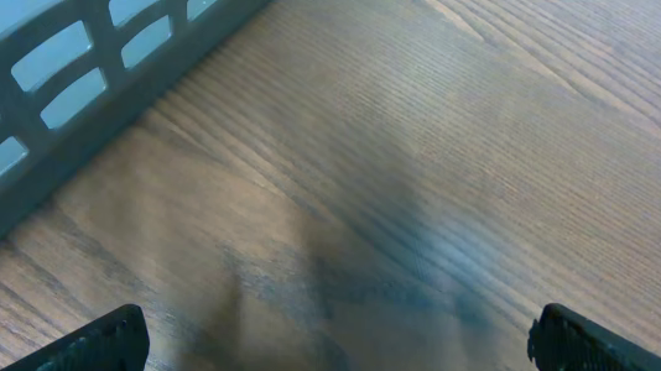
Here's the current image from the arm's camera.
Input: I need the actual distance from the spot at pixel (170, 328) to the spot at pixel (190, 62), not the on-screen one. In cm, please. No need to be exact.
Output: Around 13 cm
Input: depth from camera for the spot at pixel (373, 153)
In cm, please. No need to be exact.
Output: Around 21 cm
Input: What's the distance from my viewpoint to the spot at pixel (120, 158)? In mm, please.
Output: Around 184 mm
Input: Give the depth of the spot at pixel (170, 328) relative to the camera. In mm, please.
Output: Around 158 mm
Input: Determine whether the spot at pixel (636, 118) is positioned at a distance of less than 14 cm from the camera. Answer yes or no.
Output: No
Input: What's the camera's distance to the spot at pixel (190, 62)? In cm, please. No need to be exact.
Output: Around 21 cm
